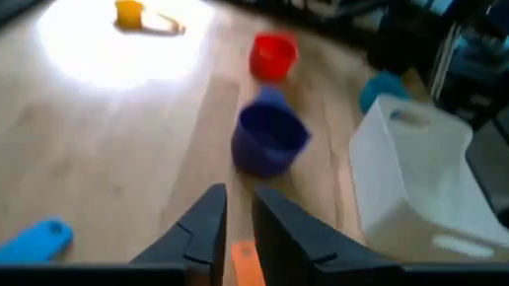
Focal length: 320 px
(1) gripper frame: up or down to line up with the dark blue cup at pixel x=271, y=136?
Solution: The gripper should go down.
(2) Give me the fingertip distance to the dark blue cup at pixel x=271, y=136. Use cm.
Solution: That's about 30.1 centimeters.
